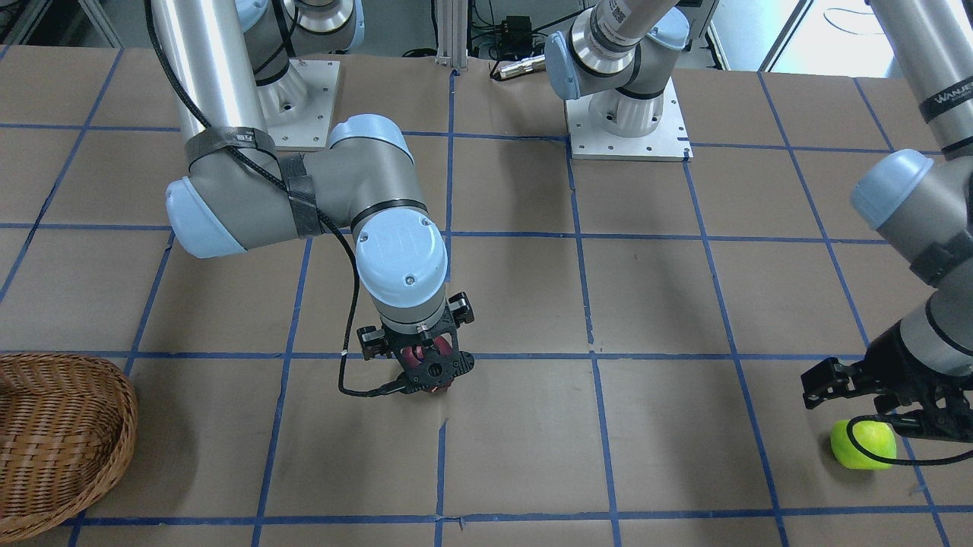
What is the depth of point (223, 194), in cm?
46.4
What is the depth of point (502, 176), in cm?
104.2
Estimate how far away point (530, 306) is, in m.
0.905
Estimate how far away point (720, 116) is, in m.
1.154
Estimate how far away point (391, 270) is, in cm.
43.4
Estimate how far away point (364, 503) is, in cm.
74.0
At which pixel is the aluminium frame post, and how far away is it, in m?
(451, 42), 1.145 m
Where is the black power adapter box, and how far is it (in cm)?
(513, 36), 223.9 cm
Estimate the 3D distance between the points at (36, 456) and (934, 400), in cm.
108.6
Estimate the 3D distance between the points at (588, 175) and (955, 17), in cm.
59.5
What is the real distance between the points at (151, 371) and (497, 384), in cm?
53.5
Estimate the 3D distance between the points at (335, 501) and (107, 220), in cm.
66.1
